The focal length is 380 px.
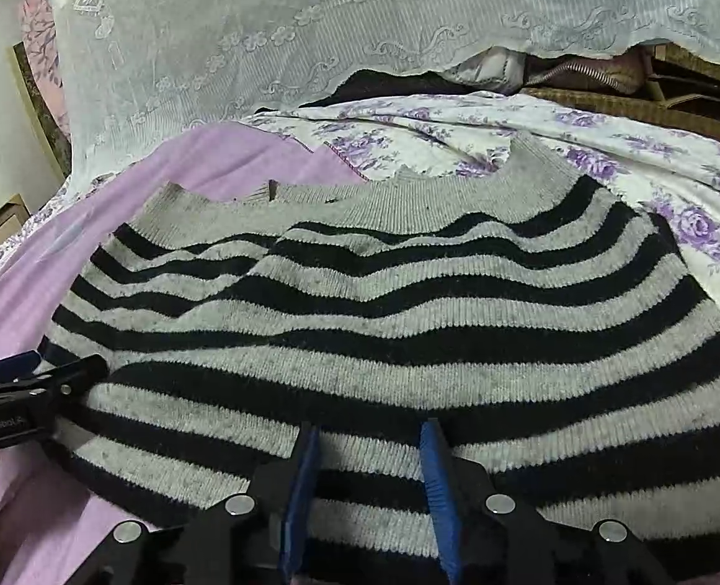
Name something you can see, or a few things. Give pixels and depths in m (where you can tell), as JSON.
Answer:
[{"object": "white lace cloth", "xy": [369, 9]}, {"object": "grey-and-black striped sweater", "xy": [399, 338], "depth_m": 0.141}]

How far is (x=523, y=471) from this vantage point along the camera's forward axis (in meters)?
0.09

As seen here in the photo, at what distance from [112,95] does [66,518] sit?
100.2 cm

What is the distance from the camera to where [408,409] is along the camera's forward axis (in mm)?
118

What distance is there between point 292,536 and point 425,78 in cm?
59.3

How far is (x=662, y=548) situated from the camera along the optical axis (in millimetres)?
60

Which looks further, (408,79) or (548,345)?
(408,79)

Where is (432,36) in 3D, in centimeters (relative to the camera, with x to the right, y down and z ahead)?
(9.9, -37.4, 45.7)

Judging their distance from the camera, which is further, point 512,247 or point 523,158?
point 523,158

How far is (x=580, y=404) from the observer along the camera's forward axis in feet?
0.33

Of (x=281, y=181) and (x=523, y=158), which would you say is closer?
(x=523, y=158)

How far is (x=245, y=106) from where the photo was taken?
2.228ft

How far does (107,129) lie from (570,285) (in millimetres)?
1070

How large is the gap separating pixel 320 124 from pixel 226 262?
338 mm

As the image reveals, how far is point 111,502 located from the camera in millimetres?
108

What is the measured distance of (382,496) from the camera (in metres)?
0.10

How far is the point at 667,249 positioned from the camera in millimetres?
117

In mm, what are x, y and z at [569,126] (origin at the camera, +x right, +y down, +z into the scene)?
(170, -143, 262)
